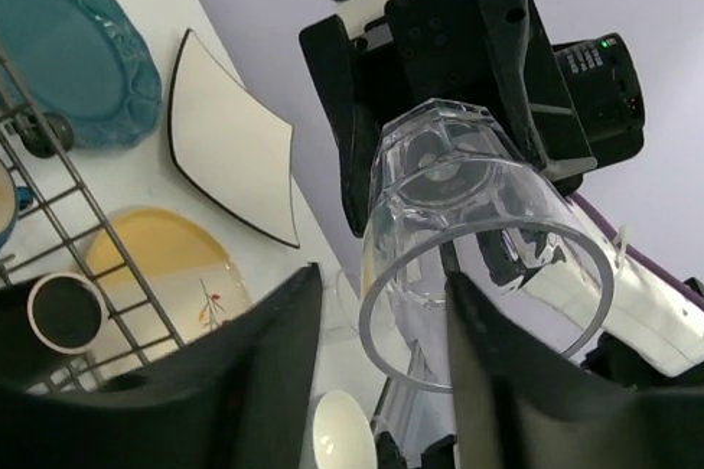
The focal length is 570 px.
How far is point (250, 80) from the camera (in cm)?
84.4
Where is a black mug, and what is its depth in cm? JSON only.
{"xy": [20, 331], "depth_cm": 30.1}
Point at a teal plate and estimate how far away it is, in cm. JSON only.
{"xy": [81, 58], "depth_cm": 52.2}
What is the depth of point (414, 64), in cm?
24.3
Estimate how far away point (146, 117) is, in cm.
55.1
